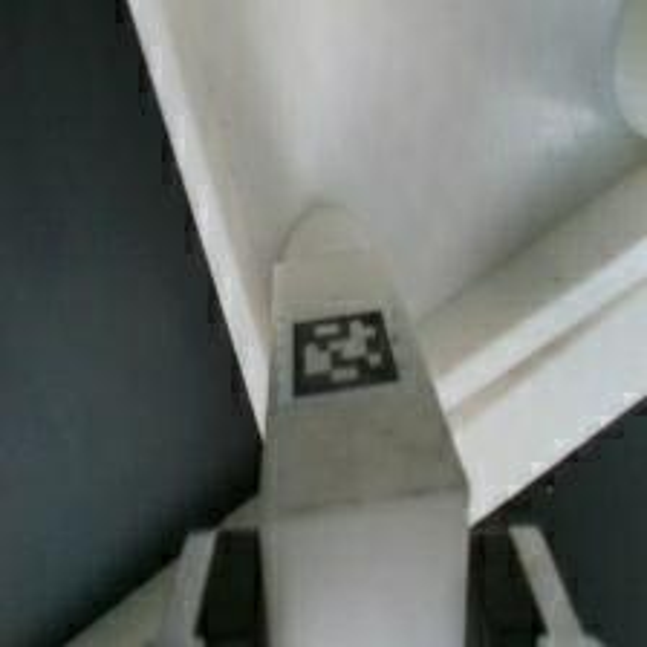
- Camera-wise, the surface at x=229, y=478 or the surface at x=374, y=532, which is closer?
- The surface at x=374, y=532
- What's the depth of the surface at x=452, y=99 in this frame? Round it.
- Approximately 6 inches
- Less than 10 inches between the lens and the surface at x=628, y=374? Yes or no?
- Yes
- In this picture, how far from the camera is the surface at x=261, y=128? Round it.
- Approximately 6 inches
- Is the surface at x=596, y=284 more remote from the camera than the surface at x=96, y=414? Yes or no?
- No
